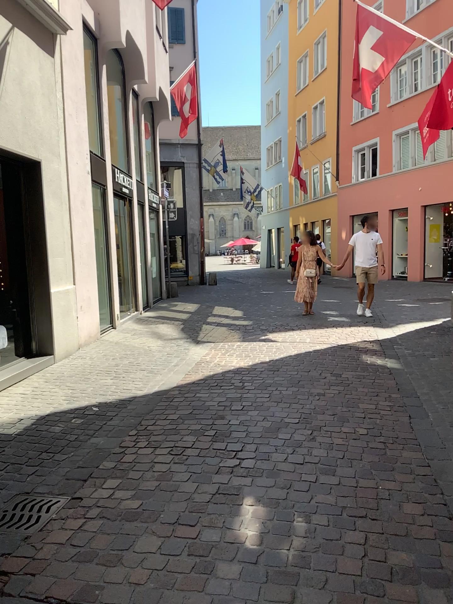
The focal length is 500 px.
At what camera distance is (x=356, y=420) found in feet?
12.6

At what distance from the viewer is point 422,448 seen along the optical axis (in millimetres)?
3338

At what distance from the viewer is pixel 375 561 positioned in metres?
2.15

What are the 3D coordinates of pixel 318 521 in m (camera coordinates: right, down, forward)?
(0.45, 1.08, 2.46)

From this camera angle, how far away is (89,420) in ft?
13.2

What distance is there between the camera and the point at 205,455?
10.7 ft

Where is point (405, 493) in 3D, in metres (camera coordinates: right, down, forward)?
(0.97, 1.05, 2.74)

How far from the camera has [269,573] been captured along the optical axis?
6.82 ft

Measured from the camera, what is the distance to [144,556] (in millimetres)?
2211

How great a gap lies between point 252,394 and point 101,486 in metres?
1.90

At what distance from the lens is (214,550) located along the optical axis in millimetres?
2238

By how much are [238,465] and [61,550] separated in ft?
3.79

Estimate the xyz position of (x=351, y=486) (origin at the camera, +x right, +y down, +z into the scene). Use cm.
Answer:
(69, 104, 281)

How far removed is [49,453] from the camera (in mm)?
3418

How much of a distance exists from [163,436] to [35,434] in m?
0.96
